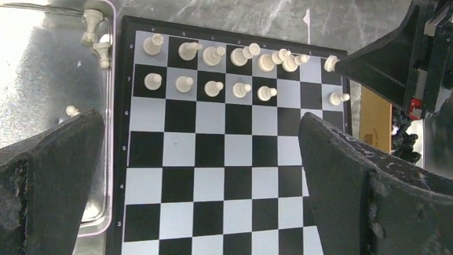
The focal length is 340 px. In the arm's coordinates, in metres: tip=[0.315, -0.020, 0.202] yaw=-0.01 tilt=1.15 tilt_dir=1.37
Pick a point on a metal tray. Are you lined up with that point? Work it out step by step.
Metal tray: pixel (23, 71)
Going straight down, the gripper lands at: (131, 136)
Error right in the image ≈ -0.096 m
Error up in the image ≈ 0.053 m
Image right, in the arm's axes = (cos(yaw), sin(yaw)) = (cos(-0.01), sin(-0.01)) = (1.000, -0.010)
Image up, in the arm's axes = (-sin(yaw), cos(yaw)) = (0.010, 1.000)
Move = error right × image right + error up × image up = -0.096 × (1.000, -0.010) + 0.053 × (0.010, 1.000) = (-0.095, 0.054) m
Goal = tip + move = (0.315, -0.020) + (-0.095, 0.054) = (0.220, 0.034) m
Length of the move = √((-0.095)² + 0.054²) = 0.109 m
Lined up (within 0.02 m)? 0.109 ≥ 0.02, so no
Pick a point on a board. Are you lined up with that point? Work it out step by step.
Board: pixel (213, 205)
Going straight down, the gripper lands at: (131, 136)
Error right in the image ≈ 0.083 m
Error up in the image ≈ -0.064 m
Image right, in the arm's axes = (cos(yaw), sin(yaw)) = (cos(-0.01), sin(-0.01)) = (1.000, -0.010)
Image up, in the arm's axes = (-sin(yaw), cos(yaw)) = (0.010, 1.000)
Move = error right × image right + error up × image up = 0.083 × (1.000, -0.010) + (-0.064) × (0.010, 1.000) = (0.082, -0.065) m
Goal = tip + move = (0.315, -0.020) + (0.082, -0.065) = (0.397, -0.085) m
Length of the move = √(0.082² + (-0.065)²) = 0.105 m
Lined up (within 0.02 m)? 0.105 ≥ 0.02, so no
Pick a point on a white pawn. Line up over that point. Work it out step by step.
White pawn: pixel (240, 87)
Going straight down, the gripper lands at: (131, 136)
Error right in the image ≈ 0.105 m
Error up in the image ≈ 0.052 m
Image right, in the arm's axes = (cos(yaw), sin(yaw)) = (cos(-0.01), sin(-0.01)) = (1.000, -0.010)
Image up, in the arm's axes = (-sin(yaw), cos(yaw)) = (0.010, 1.000)
Move = error right × image right + error up × image up = 0.105 × (1.000, -0.010) + 0.052 × (0.010, 1.000) = (0.106, 0.051) m
Goal = tip + move = (0.315, -0.020) + (0.106, 0.051) = (0.421, 0.031) m
Length of the move = √(0.106² + 0.051²) = 0.118 m
Lined up before moving (within 0.02 m)? 0.118 ≥ 0.02, so no
